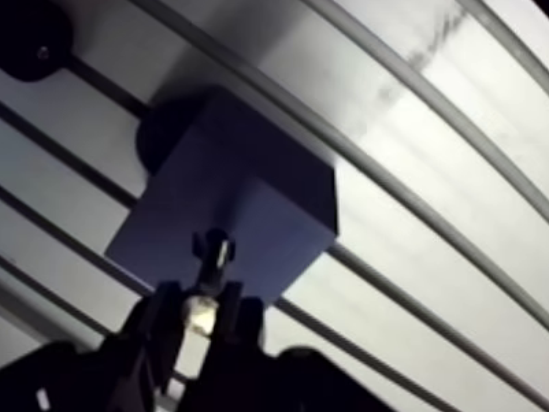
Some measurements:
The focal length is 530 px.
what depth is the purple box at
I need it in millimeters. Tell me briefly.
The purple box has a depth from the camera of 199mm.
